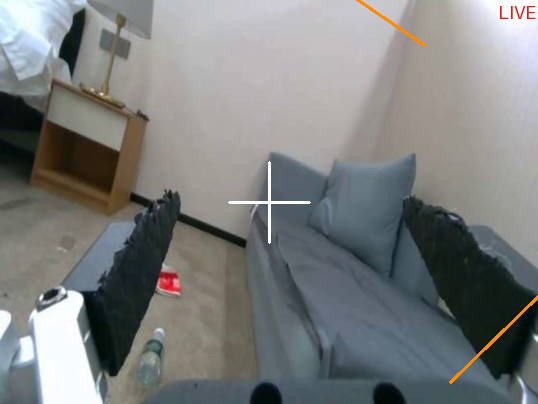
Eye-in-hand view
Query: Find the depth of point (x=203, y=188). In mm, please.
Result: 1939 mm
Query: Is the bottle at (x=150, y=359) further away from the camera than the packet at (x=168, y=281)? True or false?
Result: false
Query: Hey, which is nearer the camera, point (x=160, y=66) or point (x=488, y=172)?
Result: point (x=488, y=172)
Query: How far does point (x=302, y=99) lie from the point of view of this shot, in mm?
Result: 1979 mm
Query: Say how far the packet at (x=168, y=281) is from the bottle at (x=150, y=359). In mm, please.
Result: 445 mm
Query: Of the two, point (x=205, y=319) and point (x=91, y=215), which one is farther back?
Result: point (x=91, y=215)
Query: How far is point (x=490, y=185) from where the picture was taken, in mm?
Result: 1110 mm
